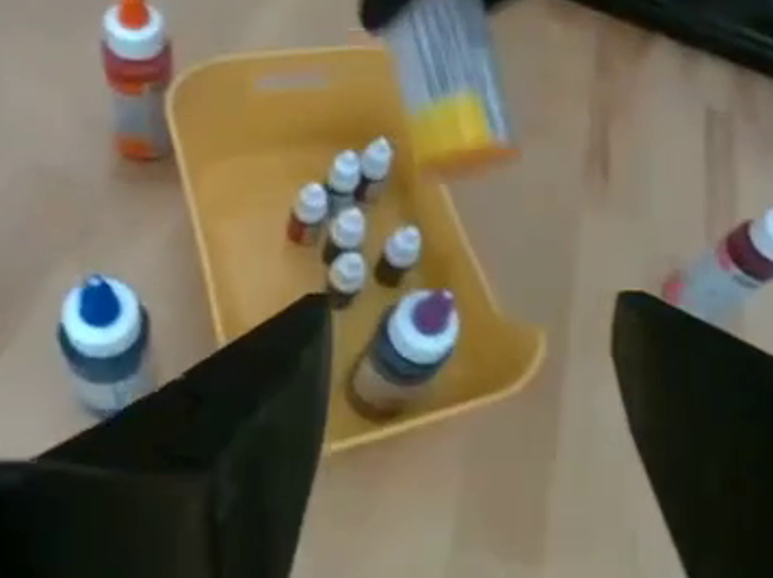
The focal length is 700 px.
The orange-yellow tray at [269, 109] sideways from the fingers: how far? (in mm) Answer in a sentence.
The lateral move that lines the hand up with the orange-yellow tray at [269, 109] is 80 millimeters left.
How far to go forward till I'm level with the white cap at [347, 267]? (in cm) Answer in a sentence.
In the gripper's forward direction, the gap from the tips to the white cap at [347, 267] measures 22.7 centimeters.
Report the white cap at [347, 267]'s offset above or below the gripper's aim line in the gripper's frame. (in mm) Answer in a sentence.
The gripper's vertical error to the white cap at [347, 267], expressed in its own frame, is 99 millimeters down.
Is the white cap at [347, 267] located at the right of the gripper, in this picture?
no
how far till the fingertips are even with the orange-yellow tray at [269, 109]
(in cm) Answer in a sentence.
Ignoring sideways offset, the orange-yellow tray at [269, 109] is ahead of the fingertips along the gripper's pointing direction by 29.7 centimeters.
